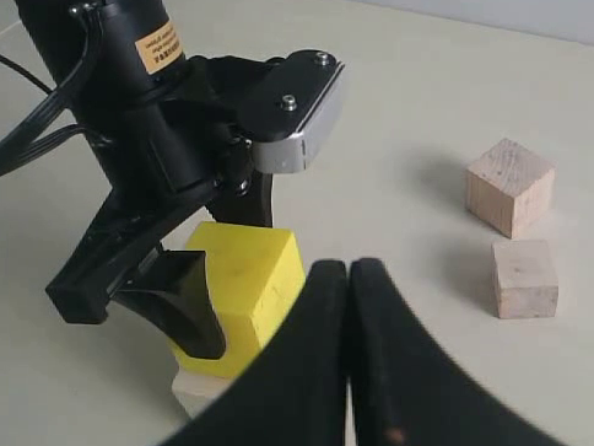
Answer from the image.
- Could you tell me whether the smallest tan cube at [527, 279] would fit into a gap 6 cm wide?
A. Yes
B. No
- A
